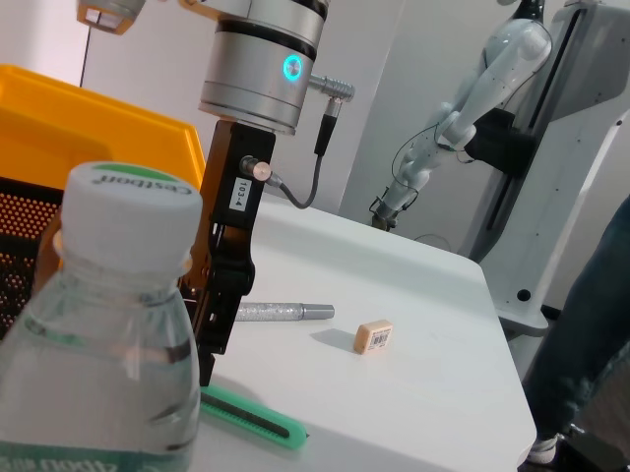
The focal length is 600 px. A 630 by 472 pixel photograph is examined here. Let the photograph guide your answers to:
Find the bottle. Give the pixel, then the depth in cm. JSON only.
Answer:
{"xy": [109, 325], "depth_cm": 14.5}

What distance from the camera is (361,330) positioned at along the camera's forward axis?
47.2cm

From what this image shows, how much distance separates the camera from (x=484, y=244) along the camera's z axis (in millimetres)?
2073

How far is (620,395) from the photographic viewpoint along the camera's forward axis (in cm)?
225.8

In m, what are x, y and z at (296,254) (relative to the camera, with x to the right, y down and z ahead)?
(-0.012, 0.017, 0.640)

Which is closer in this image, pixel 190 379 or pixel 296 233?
pixel 190 379

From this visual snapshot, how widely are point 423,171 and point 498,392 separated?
147.4 cm

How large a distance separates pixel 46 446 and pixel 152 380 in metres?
0.027

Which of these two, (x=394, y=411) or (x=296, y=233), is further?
(x=296, y=233)

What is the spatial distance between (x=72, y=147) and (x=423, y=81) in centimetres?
201.8

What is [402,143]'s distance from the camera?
234.0cm

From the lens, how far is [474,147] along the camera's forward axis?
1.924 meters

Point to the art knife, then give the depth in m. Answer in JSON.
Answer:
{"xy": [257, 418], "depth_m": 0.344}

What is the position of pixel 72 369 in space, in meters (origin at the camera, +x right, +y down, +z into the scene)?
(-0.055, 0.031, 0.141)

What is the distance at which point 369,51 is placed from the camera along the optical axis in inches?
31.68

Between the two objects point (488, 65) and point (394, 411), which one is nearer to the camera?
point (394, 411)

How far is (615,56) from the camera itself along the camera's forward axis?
1775 millimetres

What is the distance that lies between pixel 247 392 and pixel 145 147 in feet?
0.806

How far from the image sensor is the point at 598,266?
1.328m
